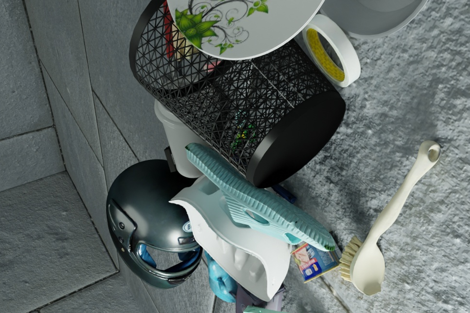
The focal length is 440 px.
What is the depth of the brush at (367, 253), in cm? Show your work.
Opposite edges: (425, 140), (359, 291)
Actual size parallel to the image plane ≈ 21.7 cm
Size in the image = √((425 − 359)² + (291 − 140)²) = 165 px
Depth = focal length × actual size ÷ size in the image = 440 × 21.7 ÷ 165 = 57.9 cm
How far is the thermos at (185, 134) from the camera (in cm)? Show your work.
Opposite edges: (156, 99), (186, 177)
Actual size parallel to the image plane ≈ 17.9 cm
Size in the image = √((186 − 156)² + (177 − 99)²) = 84 px
Depth = focal length × actual size ÷ size in the image = 440 × 17.9 ÷ 84 = 93.8 cm
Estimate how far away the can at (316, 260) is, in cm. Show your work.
Opposite edges: (297, 266), (338, 247)
Actual size parallel to the image plane ≈ 7.6 cm
Size in the image = √((338 − 297)² + (266 − 247)²) = 45 px
Depth = focal length × actual size ÷ size in the image = 440 × 7.6 ÷ 45 = 74.3 cm
